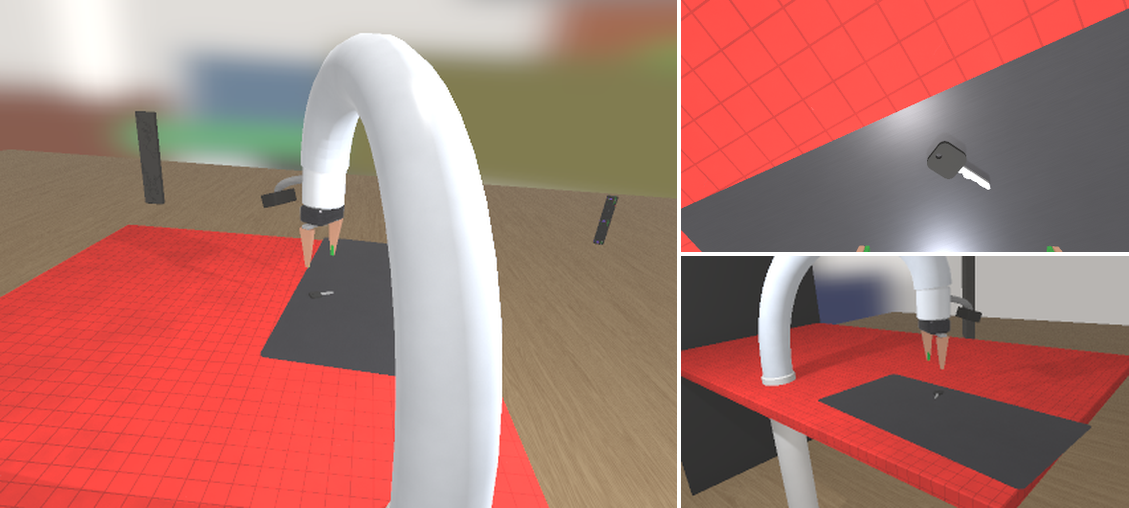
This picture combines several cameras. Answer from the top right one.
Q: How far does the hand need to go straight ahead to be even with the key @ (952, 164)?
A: 68 mm
